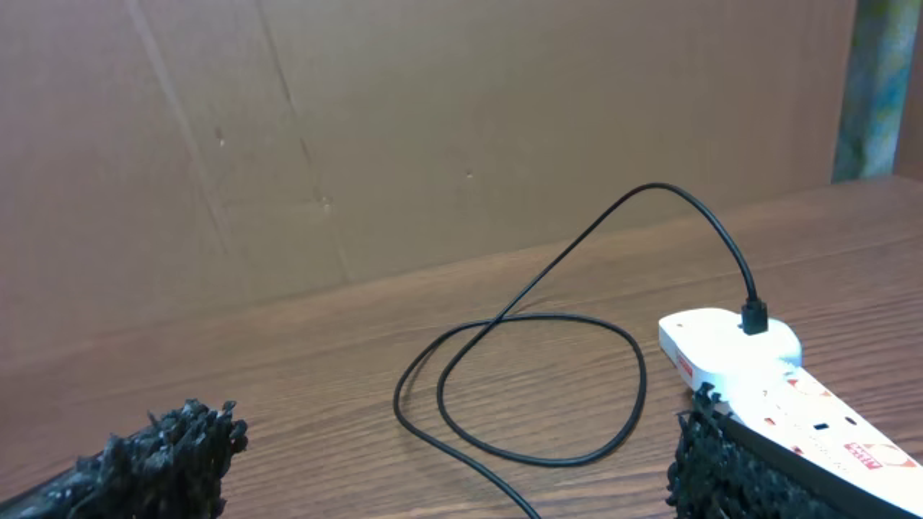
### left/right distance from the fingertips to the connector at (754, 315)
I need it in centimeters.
right by 18.6 cm

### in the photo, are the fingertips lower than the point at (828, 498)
no

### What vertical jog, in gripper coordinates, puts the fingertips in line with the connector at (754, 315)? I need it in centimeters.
down by 8.3 cm

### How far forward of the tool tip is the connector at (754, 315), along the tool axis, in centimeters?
around 18.1 cm

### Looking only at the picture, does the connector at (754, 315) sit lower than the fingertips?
no

